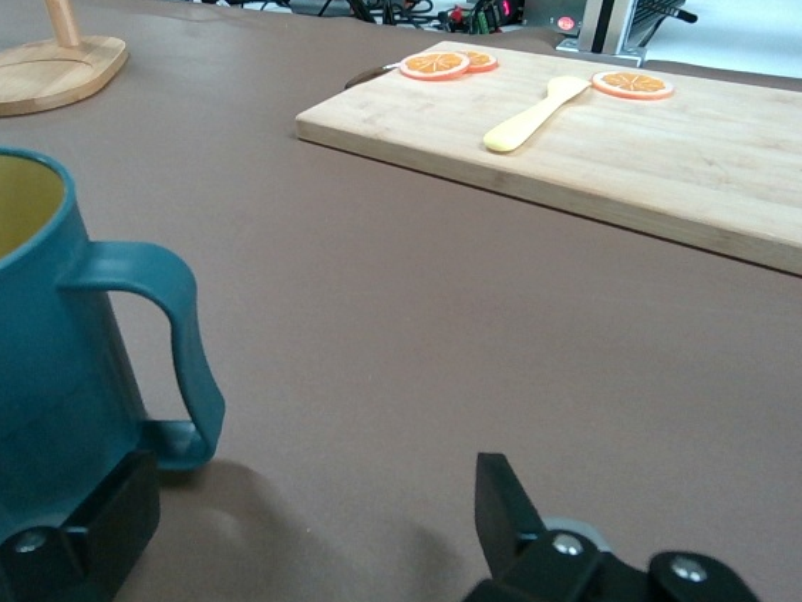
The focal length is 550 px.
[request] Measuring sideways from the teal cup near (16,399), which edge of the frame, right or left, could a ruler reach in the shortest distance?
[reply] Left.
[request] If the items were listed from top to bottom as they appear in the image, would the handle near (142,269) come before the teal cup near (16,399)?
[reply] Yes.
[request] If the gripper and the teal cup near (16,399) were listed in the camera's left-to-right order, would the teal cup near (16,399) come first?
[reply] Yes.
